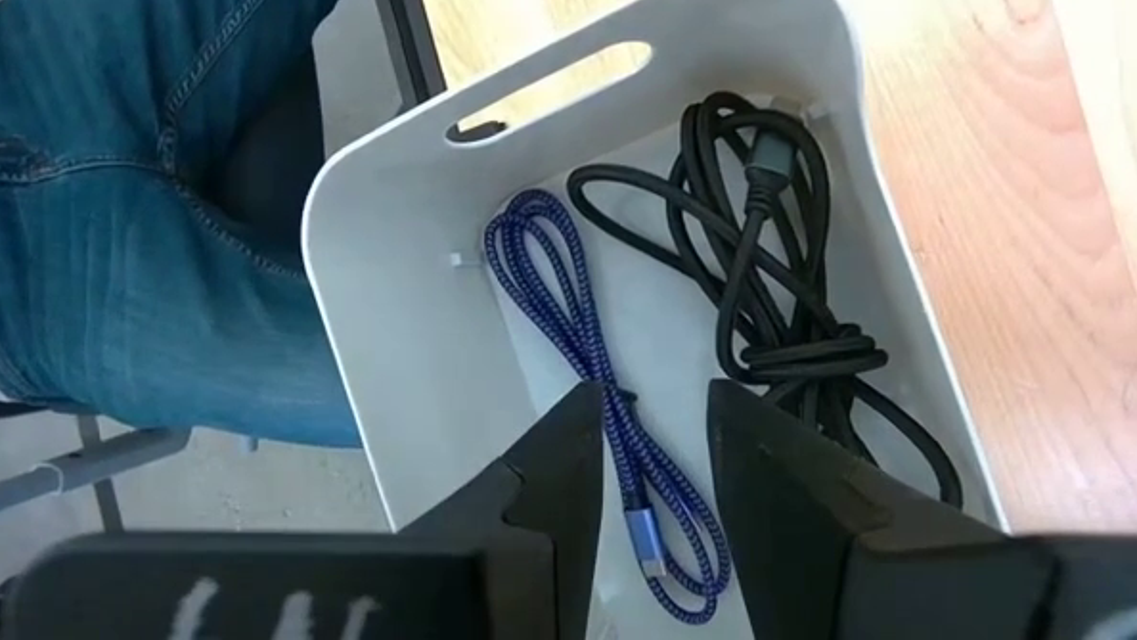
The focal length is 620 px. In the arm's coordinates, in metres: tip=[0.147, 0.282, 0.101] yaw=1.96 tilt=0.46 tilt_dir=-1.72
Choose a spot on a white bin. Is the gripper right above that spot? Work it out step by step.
White bin: pixel (360, 238)
Going straight down, the gripper lands at: (718, 344)
Gap right in the picture ≈ -0.092 m
Gap up in the picture ≈ 0.027 m
Picture right, in the arm's axes = (cos(yaw), sin(yaw)) = (cos(1.96), sin(1.96)) = (-0.379, 0.925)
Picture up, in the arm's axes = (-sin(yaw), cos(yaw)) = (-0.925, -0.379)
Move = gap right × picture right + gap up × picture up = -0.092 × (-0.379, 0.925) + 0.027 × (-0.925, -0.379) = (0.010, -0.095) m
New position = tip + move = (0.147, 0.282) + (0.010, -0.095) = (0.157, 0.187) m
Length of the move = √(0.010² + (-0.095)²) = 0.096 m
Lined up (within 0.02 m)? 0.096 ≥ 0.02, so no
